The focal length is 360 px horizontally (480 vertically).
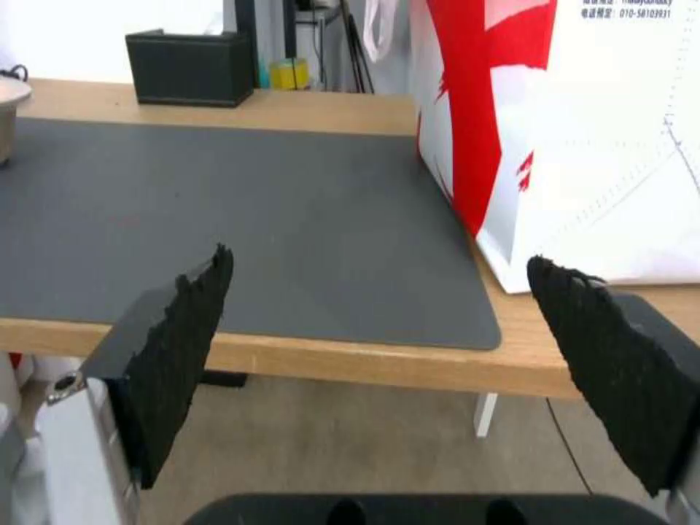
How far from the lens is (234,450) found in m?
1.10

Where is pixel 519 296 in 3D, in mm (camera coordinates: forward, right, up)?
(318, 148, -22)

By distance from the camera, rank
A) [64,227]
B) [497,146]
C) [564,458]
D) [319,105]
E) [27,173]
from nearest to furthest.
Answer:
[497,146] → [64,227] → [27,173] → [319,105] → [564,458]

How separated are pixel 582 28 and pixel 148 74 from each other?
727mm

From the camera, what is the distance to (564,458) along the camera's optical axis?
3.671 feet

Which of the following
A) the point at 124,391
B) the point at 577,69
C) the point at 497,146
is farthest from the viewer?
the point at 497,146

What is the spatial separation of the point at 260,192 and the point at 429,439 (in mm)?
941

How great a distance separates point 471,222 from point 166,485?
1.07 m

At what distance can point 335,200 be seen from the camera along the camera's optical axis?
434mm

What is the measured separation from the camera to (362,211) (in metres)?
0.42

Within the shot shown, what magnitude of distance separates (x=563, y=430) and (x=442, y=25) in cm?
122.1

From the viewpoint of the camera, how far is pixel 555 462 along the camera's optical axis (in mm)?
1106

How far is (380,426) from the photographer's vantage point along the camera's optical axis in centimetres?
117.8

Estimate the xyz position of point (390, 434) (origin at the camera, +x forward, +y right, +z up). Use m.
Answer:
(1.163, 0.121, -0.418)

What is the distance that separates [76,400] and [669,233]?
0.39 meters

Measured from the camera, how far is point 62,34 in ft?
2.72

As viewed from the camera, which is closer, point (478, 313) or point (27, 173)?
point (478, 313)

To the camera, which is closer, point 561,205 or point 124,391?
point 124,391

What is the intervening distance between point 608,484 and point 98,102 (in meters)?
1.51

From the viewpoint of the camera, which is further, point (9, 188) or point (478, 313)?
point (9, 188)

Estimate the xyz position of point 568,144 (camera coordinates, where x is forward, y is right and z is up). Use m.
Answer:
(0.265, 0.160, 0.066)

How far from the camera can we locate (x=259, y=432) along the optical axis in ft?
3.77

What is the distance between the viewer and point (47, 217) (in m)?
0.39
